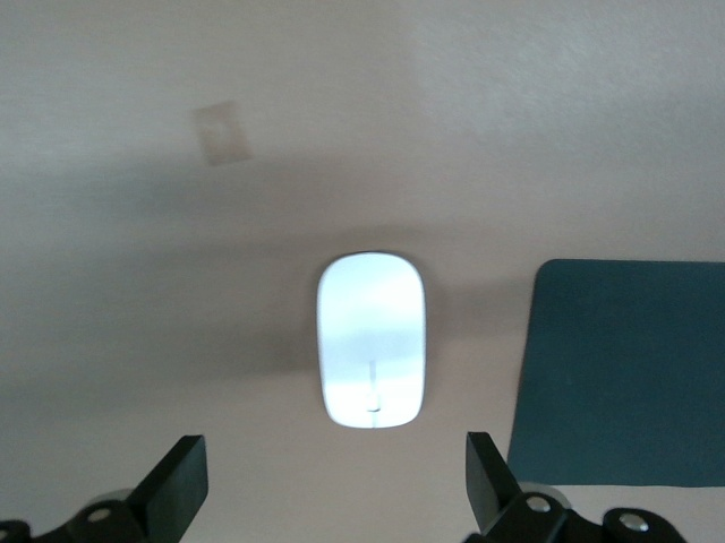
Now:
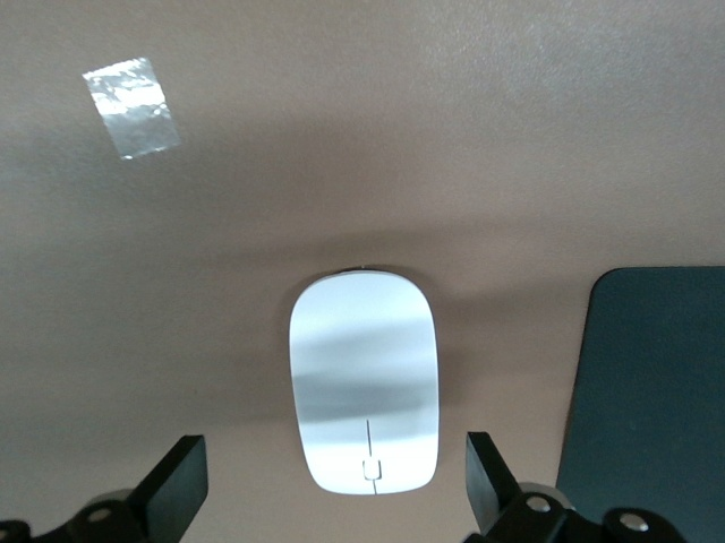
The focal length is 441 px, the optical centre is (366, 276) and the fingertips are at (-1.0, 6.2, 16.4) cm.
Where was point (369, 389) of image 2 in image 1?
[374, 343]
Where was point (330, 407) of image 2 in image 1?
[345, 356]
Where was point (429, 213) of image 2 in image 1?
[422, 214]
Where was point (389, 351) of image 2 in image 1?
[390, 313]
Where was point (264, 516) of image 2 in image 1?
[286, 445]
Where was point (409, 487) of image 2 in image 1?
[400, 422]
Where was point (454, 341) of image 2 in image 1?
[437, 309]
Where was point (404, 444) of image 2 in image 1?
[398, 385]
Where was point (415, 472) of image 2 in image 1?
[405, 407]
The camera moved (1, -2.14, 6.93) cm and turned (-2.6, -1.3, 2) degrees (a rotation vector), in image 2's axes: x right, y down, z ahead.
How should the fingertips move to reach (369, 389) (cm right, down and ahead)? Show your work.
Match in image 1: (374, 343)
Lens distortion: small
Without the rotation = (374, 343) rotated by (2.6, 1.3, -2) degrees = (386, 322)
Parallax in y = 322 − 389 = -67 px
Pixels from centre = 322 − 276 = 46 px
Depth = (focal length × move down − pixels from centre × move ahead) / parallax = (441 × (-2.14) − 46 × 6.93) / (-67) = (-943.74 − 318.78) / (-67) = -1262.52 / (-67) = 18.8 cm
Right of the camera = (x − centre x) × depth / focal length = (369 − 366) × 18.8 / 441 = 0.1 cm
Down from the camera = (y − centre y) × depth / focal length = (389 − 276) × 18.8 / 441 = 4.8 cm
Offset = (right, down, depth) − fingertips = (0.1, 4.8, 18.8) − (-1.0, 6.2, 16.4) = (1.1, -1.4, 2.4) cm
Between the fingers? no
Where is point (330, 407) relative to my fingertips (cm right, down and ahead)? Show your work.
Match in image 1: (345, 356)
Lens distortion: small
Without the rotation = (345, 356) rotated by (2.6, 1.3, -2) degrees = (358, 336)
Parallax in y = 336 − 407 = -71 px
Pixels from centre = 336 − 276 = 60 px
Depth = (focal length × move down − pixels from centre × move ahead) / parallax = (441 × (-2.14) − 60 × 6.93) / (-71) = (-943.74 − 415.8) / (-71) = -1359.54 / (-71) = 19.1 cm
Right of the camera = (x − centre x) × depth / focal length = (330 − 366) × 19.1 / 441 = -1.6 cm
Down from the camera = (y − centre y) × depth / focal length = (407 − 276) × 19.1 / 441 = 5.7 cm
Offset = (right, down, depth) − fingertips = (-1.6, 5.7, 19.1) − (-1.0, 6.2, 16.4) = (-0.6, -0.5, 2.7) cm
Between the fingers? no
